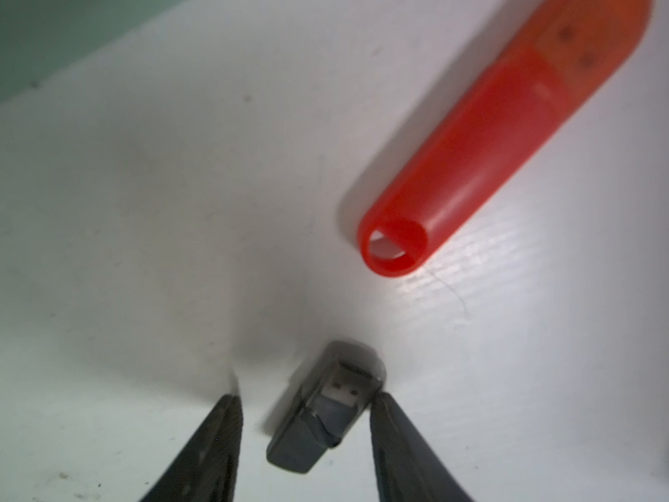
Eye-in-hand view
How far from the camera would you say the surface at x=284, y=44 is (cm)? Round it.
5 cm
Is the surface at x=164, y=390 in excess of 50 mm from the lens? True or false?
true
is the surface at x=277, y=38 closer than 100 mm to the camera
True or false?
true
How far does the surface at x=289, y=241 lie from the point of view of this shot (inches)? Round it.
3 in
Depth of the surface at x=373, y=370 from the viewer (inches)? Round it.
3 in
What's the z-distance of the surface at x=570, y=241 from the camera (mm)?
73 mm
